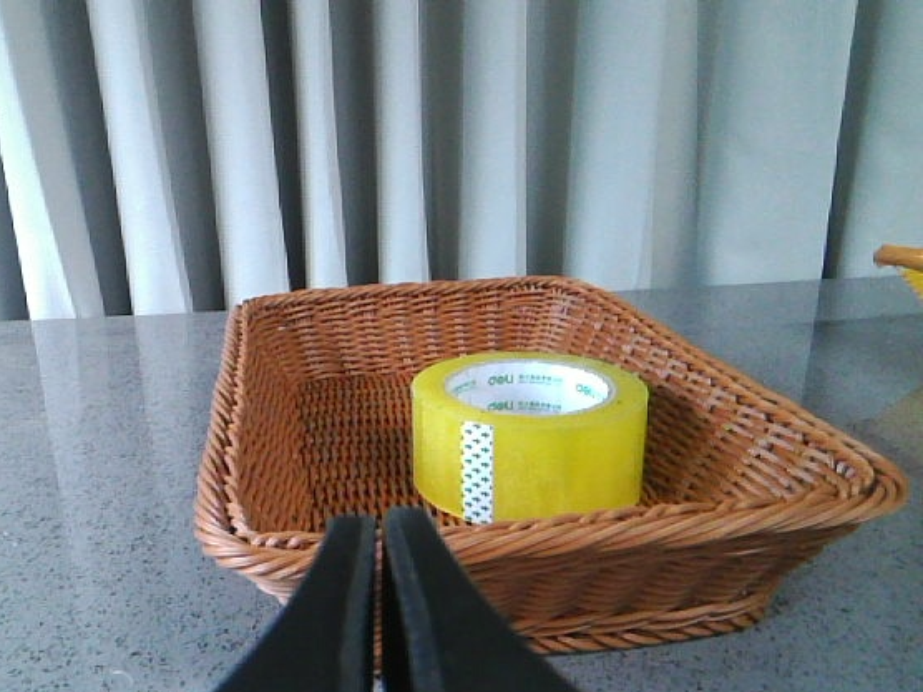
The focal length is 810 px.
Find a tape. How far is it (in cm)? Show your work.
Pixel: (527, 435)
Opposite edges: (414, 437), (644, 437)
Apparent size = 644 − 414 = 230 px
True size ≈ 10.3 cm
Depth = focal length × true size / apparent size = 810 × 10.3 / 230 = 36.3 cm
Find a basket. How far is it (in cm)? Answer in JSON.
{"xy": [751, 482], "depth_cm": 34.0}
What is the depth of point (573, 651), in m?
0.29
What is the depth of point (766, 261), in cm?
79.0
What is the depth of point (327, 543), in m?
0.10
